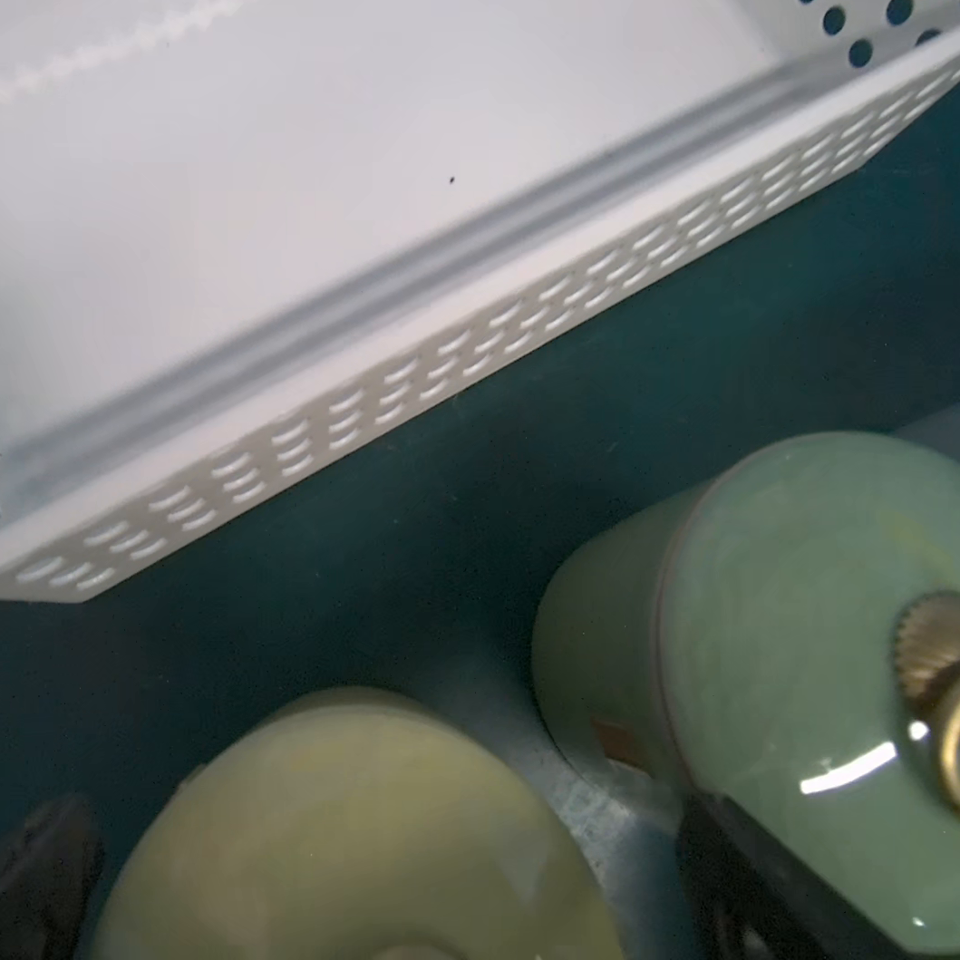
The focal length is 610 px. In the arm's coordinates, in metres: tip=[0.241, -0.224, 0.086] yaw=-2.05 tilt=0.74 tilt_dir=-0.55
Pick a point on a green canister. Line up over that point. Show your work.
Green canister: pixel (821, 644)
Spot straight below the gripper: (393, 802)
Gap right in the picture ≈ 0.068 m
Gap up in the picture ≈ 0.022 m
Picture right, in the arm's axes = (cos(yaw), sin(yaw)) = (cos(-2.05), sin(-2.05)) = (-0.461, -0.887)
Picture up, in the arm's axes = (-sin(yaw), cos(yaw)) = (0.887, -0.461)
Move = gap right × picture right + gap up × picture up = 0.068 × (-0.461, -0.887) + 0.022 × (0.887, -0.461) = (-0.012, -0.070) m
New position = tip + move = (0.241, -0.224) + (-0.012, -0.070) = (0.229, -0.294) m
Length of the move = √((-0.012)² + (-0.070)²) = 0.071 m
Lined up to begin with (within 0.02 m)? 0.071 ≥ 0.02, so no
